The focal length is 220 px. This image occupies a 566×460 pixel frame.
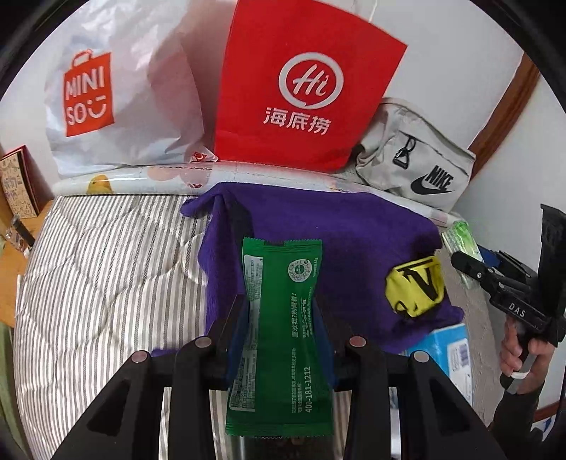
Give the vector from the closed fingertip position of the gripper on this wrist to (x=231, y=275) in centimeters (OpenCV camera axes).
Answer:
(-4.5, -0.6, 7.1)

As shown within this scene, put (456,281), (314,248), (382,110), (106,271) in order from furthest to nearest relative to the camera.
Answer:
1. (456,281)
2. (382,110)
3. (106,271)
4. (314,248)

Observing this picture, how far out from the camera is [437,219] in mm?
382

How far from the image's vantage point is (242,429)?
0.238 feet

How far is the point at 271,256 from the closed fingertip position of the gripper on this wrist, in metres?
0.030

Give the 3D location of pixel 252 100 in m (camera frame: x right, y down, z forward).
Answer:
(-0.036, -0.191, 0.238)

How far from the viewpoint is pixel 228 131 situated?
27.7 cm

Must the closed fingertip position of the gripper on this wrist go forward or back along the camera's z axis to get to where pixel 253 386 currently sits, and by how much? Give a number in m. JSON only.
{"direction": "back", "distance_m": 0.043}

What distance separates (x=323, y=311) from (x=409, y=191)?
1.217 ft

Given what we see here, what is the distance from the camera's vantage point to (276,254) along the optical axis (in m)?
0.139

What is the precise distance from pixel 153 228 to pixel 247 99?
203 mm

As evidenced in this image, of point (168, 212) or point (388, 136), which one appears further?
point (388, 136)

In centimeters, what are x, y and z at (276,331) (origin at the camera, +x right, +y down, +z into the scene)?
(-0.1, 4.5, 10.7)

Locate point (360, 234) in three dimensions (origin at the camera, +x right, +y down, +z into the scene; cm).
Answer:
(11.8, -1.7, 30.4)

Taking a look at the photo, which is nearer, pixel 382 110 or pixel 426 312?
pixel 426 312

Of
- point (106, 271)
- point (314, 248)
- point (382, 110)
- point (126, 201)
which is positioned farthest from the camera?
point (382, 110)

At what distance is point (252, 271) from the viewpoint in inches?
5.24

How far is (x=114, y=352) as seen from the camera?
0.148 m

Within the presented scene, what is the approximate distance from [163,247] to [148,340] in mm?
105

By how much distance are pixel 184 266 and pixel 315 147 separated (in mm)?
255

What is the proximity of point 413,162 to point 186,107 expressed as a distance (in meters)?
0.379

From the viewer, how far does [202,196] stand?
229 millimetres

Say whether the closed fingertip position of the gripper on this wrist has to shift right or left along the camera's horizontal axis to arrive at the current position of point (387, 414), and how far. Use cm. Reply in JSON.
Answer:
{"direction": "right", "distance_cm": 3.1}

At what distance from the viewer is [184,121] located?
0.752ft

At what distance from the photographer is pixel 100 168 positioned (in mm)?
201

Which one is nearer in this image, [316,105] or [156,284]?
[156,284]

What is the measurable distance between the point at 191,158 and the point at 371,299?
0.309m
